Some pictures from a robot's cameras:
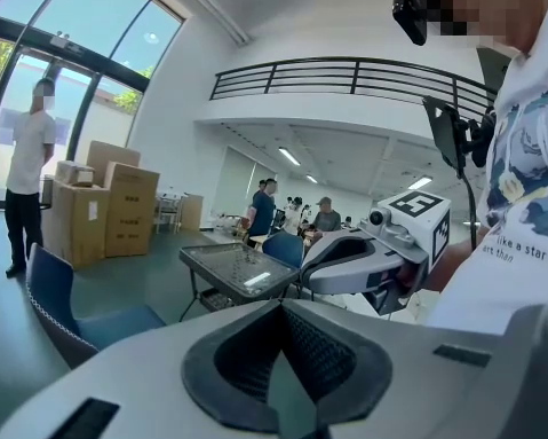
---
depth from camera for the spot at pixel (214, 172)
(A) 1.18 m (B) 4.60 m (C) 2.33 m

B

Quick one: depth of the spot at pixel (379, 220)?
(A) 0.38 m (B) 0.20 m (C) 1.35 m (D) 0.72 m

B

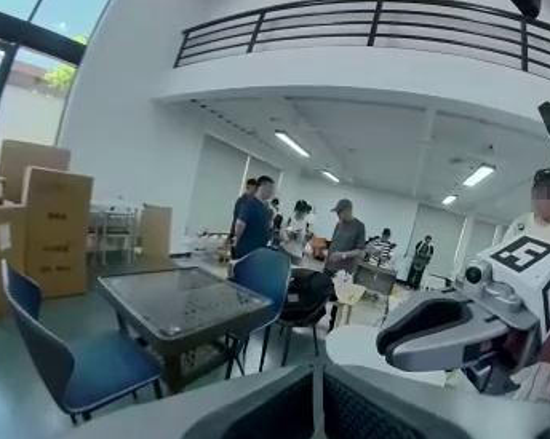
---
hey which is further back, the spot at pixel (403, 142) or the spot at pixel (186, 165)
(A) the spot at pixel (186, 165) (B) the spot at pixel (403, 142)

A

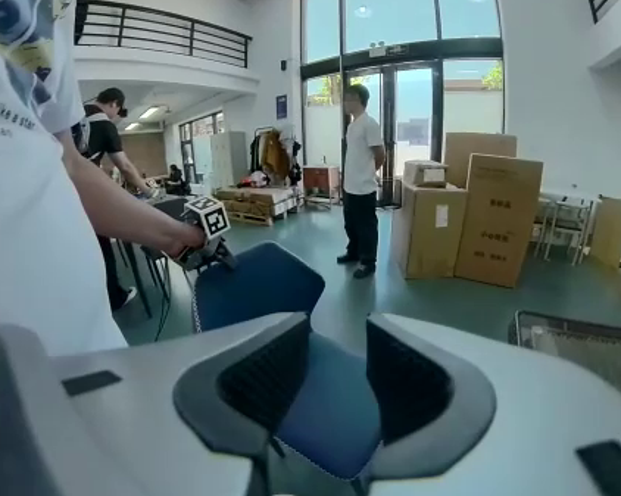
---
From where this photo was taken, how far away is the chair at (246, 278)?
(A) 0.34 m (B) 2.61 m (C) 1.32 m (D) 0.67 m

D

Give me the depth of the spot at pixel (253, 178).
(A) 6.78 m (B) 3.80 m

B

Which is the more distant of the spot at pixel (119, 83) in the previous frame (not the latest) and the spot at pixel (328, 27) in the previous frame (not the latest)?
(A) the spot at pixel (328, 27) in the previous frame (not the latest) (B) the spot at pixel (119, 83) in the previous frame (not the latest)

B

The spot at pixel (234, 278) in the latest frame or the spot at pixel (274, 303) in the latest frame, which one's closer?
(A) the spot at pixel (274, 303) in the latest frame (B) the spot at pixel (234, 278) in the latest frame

B

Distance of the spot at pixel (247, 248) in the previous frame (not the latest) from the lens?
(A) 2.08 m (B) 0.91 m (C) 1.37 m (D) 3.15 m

D

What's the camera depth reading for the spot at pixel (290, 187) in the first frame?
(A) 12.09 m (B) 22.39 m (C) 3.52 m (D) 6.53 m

D

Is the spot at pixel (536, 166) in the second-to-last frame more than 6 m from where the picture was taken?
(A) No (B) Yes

A

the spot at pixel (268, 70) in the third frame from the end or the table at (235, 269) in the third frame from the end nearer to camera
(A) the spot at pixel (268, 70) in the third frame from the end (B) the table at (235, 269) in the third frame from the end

B

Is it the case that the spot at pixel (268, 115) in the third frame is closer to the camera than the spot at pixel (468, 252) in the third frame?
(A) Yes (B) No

B

